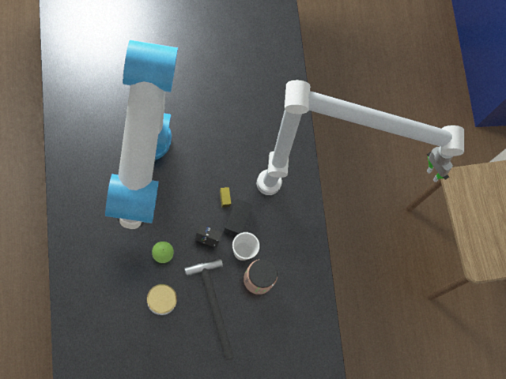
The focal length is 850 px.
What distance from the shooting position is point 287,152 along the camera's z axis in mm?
2291

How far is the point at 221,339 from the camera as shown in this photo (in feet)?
8.016

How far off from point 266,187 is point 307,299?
0.358 meters

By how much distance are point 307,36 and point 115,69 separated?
4.336 ft

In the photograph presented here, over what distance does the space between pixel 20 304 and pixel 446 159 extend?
1.813 metres

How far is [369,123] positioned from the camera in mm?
2043

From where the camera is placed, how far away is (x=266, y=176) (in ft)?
8.310

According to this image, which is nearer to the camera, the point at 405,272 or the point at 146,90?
the point at 146,90

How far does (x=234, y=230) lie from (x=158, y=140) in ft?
1.124

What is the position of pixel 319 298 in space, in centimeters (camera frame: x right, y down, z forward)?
(19.6, 32.3, 253.9)

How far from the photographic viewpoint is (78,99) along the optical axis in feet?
8.593

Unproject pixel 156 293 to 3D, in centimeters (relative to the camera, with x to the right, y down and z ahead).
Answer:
(-27.5, 29.8, 244.4)

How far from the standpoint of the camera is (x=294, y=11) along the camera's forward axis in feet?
9.212

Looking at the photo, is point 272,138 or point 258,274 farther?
point 272,138

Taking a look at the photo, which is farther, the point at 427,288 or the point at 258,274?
the point at 427,288

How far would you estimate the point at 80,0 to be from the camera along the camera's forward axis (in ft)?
8.910

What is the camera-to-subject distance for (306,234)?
2.592 m
